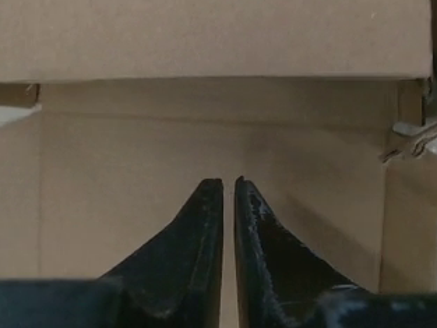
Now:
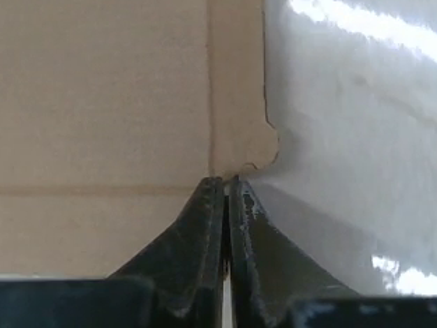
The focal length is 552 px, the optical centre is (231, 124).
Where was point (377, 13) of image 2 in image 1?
out of view
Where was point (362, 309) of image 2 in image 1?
on the gripper
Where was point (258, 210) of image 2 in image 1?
on the gripper
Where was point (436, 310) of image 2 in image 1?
on the gripper
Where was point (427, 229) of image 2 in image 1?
out of view
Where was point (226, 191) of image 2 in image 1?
on the gripper
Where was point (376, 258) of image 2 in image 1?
out of view
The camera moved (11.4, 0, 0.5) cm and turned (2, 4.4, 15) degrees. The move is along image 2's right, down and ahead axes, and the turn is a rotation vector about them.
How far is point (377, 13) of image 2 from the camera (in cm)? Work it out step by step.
Match in image 1: out of view, so can't triangulate
Estimated depth ≈ 14.8 cm
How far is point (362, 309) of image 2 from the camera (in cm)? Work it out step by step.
Match in image 1: it moves with the camera, so can't triangulate
Estimated depth ≈ 3.3 cm
